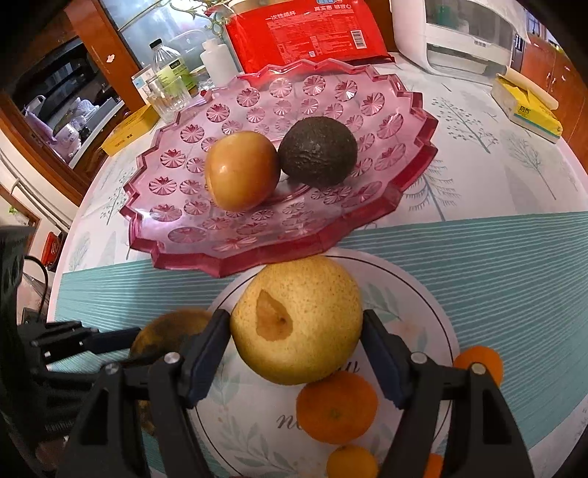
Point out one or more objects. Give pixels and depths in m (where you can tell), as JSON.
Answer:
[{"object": "red packet", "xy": [308, 33]}, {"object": "dark avocado", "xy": [317, 150], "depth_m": 0.139}, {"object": "white floral plate", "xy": [407, 309], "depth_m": 0.136}, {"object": "white appliance", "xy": [463, 33]}, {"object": "red-yellow apple", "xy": [241, 169], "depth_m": 0.140}, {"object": "yellow pear", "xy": [297, 318], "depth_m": 0.092}]

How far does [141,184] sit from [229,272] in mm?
156

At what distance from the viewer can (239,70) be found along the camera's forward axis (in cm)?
37.2

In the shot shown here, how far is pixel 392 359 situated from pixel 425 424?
0.107 ft

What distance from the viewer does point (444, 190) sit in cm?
16.5

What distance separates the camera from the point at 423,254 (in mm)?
148

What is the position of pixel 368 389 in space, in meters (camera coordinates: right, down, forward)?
(0.039, 0.073, 0.099)

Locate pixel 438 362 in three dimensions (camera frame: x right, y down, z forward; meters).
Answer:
(0.096, 0.073, 0.114)

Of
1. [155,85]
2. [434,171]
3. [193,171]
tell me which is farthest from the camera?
[155,85]

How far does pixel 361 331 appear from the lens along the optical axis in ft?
0.335

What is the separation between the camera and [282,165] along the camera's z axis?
16.0 cm

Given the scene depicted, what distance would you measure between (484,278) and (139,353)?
0.877 ft

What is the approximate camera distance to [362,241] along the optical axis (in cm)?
16.4

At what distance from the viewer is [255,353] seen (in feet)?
0.309

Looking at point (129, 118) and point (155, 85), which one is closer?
point (155, 85)

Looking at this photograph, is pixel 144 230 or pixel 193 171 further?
pixel 193 171

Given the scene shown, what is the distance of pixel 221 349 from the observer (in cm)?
9.6

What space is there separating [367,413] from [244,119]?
30.5 cm
